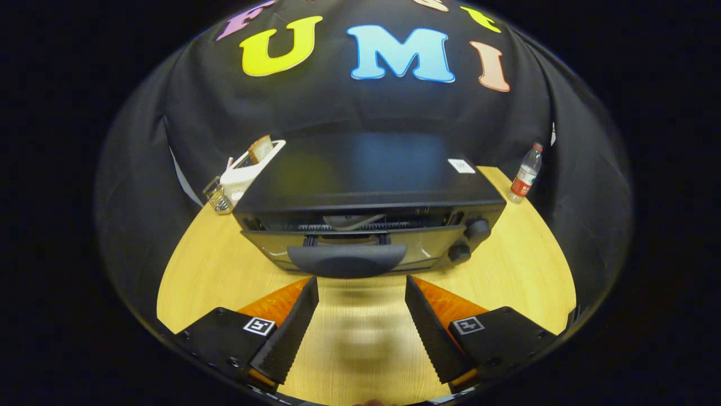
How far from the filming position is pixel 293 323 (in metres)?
0.08

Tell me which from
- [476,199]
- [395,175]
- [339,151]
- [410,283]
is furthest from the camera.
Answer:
[339,151]

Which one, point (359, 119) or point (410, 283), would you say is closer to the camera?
point (410, 283)

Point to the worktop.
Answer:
(518,254)

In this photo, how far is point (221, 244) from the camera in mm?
307

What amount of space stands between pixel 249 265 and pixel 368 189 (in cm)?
28.9

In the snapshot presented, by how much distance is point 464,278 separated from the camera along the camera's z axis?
0.26 m

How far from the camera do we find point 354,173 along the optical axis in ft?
0.66

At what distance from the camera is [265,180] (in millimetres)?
200

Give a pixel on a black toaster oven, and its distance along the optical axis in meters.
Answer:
(368,203), 0.160 meters

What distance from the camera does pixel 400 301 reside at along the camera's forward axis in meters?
0.24

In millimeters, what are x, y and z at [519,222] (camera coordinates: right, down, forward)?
(420, 51, 357)

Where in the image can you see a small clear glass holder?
(216, 196)

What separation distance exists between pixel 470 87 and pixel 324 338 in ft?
3.03

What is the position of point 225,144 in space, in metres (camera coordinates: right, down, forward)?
(-0.574, -0.290, 0.526)

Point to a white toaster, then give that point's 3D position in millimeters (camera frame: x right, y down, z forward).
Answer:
(248, 168), at (-237, -86, 305)

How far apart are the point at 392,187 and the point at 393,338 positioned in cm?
23.3

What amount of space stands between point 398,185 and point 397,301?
0.666ft

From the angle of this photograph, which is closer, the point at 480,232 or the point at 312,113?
the point at 480,232

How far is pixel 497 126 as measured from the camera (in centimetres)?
56.8

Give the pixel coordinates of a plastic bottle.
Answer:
[524,173]

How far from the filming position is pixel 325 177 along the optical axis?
0.20 m
